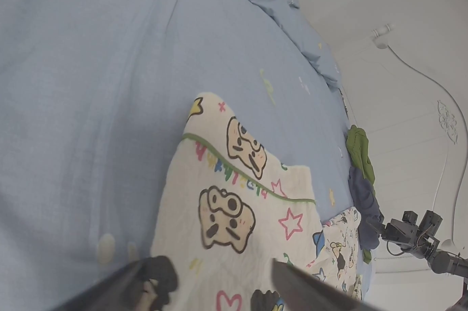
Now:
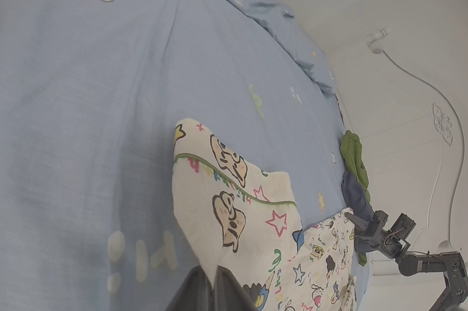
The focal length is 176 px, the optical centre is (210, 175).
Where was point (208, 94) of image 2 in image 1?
[215, 74]
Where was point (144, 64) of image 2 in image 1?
[142, 38]
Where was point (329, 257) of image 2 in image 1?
[340, 256]
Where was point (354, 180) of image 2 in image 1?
[360, 175]
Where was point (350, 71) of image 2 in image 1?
[355, 65]
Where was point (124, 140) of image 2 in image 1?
[115, 120]
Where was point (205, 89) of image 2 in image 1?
[212, 69]
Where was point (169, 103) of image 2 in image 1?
[171, 80]
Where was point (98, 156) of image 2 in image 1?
[81, 138]
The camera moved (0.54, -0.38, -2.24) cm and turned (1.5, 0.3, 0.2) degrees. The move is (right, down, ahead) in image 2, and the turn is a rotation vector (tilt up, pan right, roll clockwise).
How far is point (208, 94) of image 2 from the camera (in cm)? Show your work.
Same point in image 1: (215, 74)
Lens distortion: too large to triangulate
Estimated depth ≈ 16.9 cm
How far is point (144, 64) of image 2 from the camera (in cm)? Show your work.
Same point in image 1: (142, 38)
Lens distortion: too large to triangulate
Estimated depth ≈ 12.9 cm
